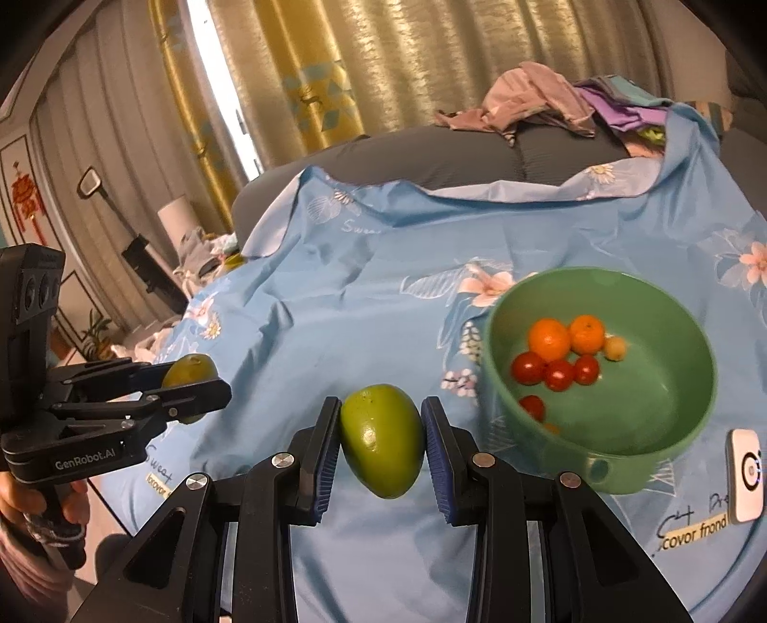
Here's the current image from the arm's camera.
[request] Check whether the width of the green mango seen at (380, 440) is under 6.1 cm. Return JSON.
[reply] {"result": true}
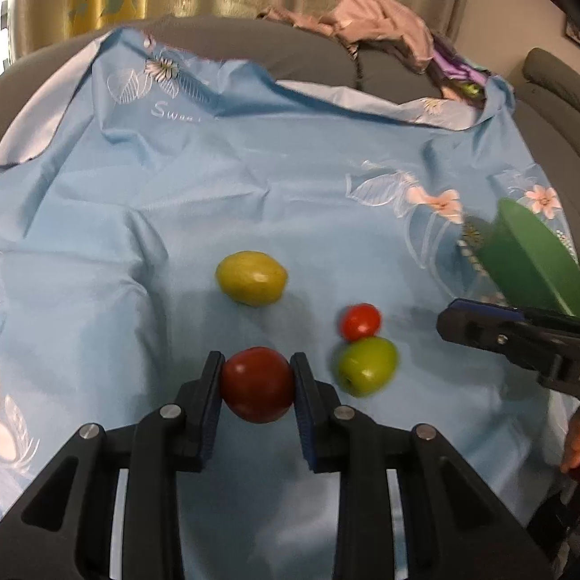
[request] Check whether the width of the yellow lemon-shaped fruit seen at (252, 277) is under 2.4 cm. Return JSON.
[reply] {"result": false}
